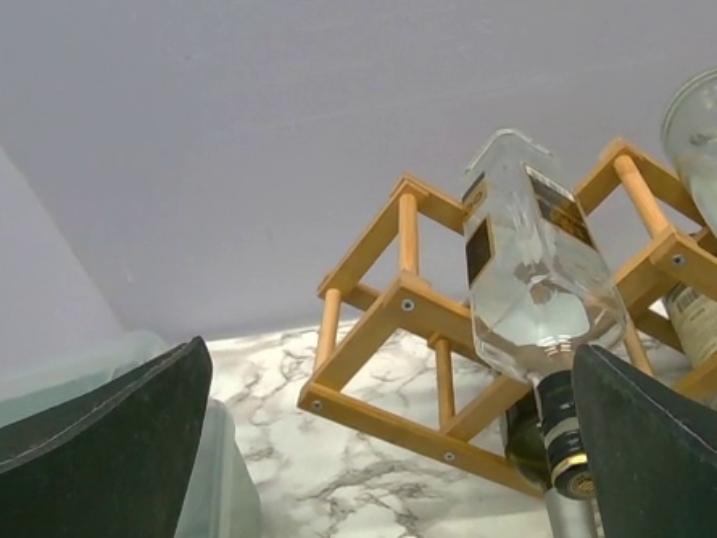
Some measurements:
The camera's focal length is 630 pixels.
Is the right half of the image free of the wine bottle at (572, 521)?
no
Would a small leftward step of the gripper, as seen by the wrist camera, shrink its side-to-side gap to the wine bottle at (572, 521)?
no
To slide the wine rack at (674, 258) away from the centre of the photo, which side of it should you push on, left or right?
left
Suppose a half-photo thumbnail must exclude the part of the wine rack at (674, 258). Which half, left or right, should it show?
left
